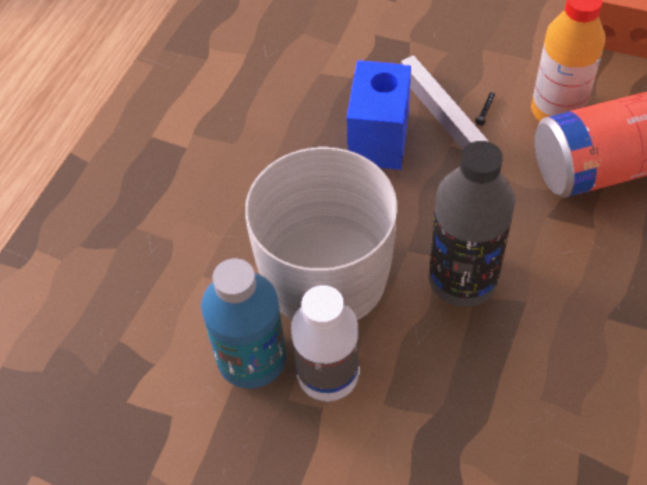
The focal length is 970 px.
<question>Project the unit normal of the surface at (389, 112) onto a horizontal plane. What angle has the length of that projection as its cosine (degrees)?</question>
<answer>90°</answer>
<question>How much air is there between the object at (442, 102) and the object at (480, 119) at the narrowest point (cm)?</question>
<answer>1.3cm</answer>
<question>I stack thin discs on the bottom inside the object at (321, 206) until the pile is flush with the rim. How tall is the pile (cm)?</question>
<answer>9.9cm</answer>
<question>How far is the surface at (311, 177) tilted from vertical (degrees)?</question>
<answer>2°</answer>
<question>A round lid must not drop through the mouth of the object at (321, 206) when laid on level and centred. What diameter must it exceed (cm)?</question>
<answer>11.5cm</answer>
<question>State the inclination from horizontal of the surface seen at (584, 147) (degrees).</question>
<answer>31°</answer>
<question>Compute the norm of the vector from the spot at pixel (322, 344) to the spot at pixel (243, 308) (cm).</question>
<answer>6.4cm</answer>
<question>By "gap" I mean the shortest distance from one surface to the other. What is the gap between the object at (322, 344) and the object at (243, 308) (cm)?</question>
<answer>1.2cm</answer>
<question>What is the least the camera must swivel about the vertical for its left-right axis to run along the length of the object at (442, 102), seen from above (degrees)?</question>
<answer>60°</answer>
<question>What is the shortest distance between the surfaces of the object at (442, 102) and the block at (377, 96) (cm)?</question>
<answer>1.9cm</answer>
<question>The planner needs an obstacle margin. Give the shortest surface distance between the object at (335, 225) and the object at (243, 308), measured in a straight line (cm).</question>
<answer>1.1cm</answer>
